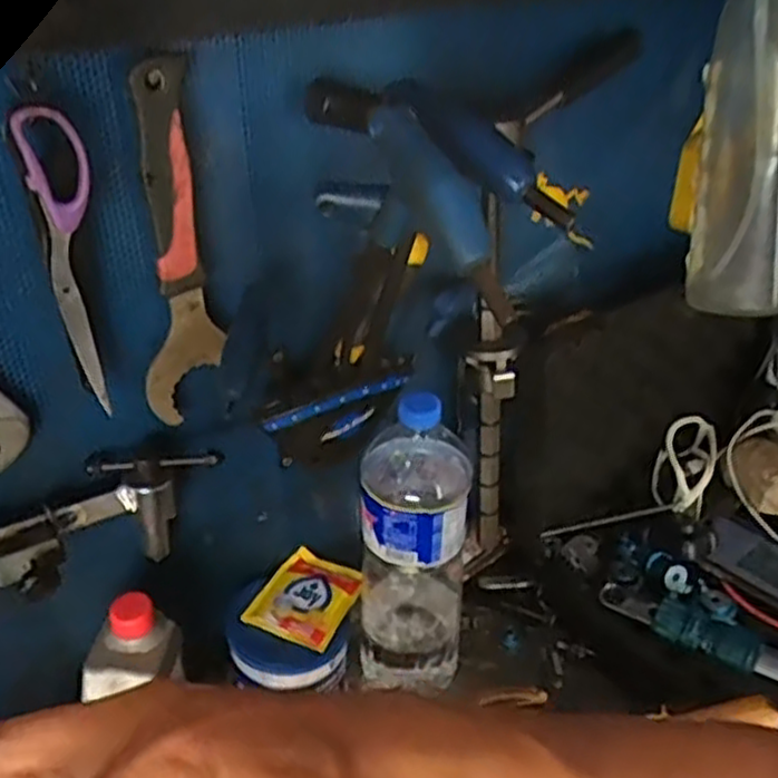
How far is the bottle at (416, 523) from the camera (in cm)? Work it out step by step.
Edges: (423, 391), (399, 688)
Physical size parallel to the image plane ≈ 25.2 cm
Size in the image = sqrt((423 - 399)^2 + (688 - 391)^2) = 298 px
Focal length ≈ 810 px
Distance from the camera = focal length * physical size / size in the image = 810 * 25.2 / 298 = 68.5 cm
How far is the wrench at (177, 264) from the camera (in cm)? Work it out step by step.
Edges: (161, 54), (182, 422)
Physical size parallel to the image plane ≈ 24.1 cm
Size in the image = sqrt((182 - 161)^2 + (422 - 54)^2) = 369 px
Distance from the camera = focal length * physical size / size in the image = 810 * 24.1 / 369 = 52.9 cm
